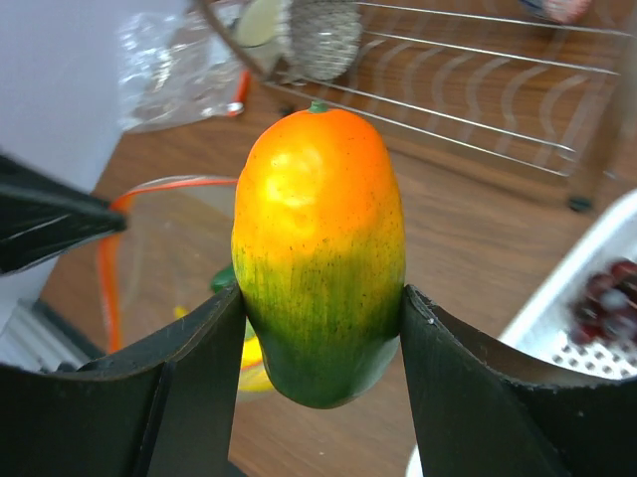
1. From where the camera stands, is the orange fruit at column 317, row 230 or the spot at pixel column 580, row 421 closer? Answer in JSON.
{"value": "spot at pixel column 580, row 421"}
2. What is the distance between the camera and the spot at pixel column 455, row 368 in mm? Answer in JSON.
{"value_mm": 79}
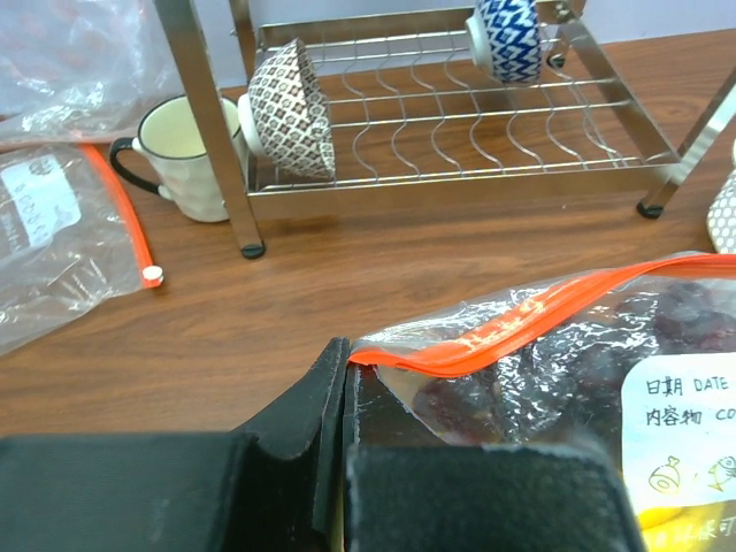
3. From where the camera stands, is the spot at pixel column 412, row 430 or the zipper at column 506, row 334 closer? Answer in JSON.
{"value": "spot at pixel column 412, row 430"}
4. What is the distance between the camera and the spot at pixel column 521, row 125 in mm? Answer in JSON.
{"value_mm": 512}
